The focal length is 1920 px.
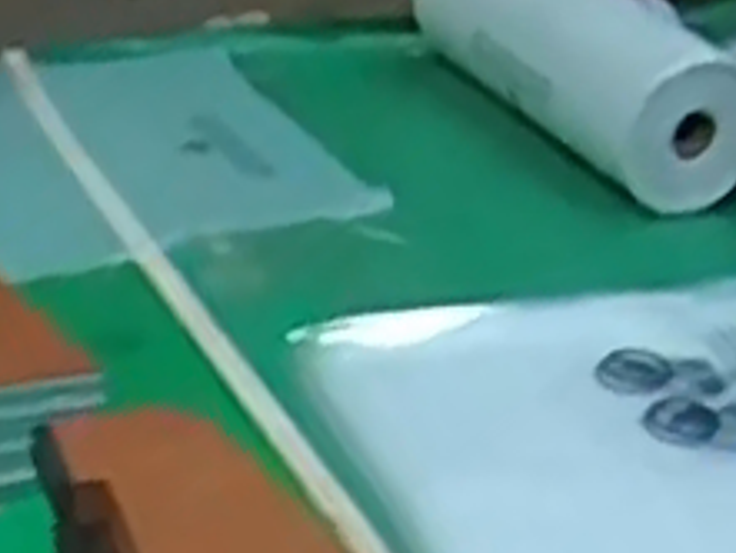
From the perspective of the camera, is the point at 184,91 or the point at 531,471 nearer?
the point at 531,471

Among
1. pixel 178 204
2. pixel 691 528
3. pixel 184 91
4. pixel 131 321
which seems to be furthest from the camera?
pixel 184 91

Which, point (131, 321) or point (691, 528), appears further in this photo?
point (131, 321)

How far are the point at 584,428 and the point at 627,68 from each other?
0.296m

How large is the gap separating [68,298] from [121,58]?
0.909ft

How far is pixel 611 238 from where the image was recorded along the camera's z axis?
3.652ft

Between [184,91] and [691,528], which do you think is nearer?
[691,528]

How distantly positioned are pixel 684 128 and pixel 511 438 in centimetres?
29.1

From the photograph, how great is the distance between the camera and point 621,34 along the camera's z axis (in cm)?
111.6

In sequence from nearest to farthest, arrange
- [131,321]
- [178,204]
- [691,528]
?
[691,528] → [131,321] → [178,204]

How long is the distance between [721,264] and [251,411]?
32.6cm

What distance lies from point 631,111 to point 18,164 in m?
0.347

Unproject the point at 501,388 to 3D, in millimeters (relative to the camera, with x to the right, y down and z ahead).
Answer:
(61, 51, 880)

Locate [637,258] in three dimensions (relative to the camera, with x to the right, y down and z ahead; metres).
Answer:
(0.156, -0.011, 1.104)

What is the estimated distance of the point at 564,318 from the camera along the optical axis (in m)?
0.967

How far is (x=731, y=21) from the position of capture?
47.19 inches

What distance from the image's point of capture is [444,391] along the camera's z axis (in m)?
0.880

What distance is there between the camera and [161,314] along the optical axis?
95.2cm

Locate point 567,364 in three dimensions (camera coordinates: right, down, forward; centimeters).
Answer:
(9.3, 4.1, 89.0)

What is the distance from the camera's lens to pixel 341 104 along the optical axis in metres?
1.226

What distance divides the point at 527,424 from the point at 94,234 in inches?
10.88

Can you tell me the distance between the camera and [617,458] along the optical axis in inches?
33.93

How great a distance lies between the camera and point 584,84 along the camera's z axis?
1107 millimetres
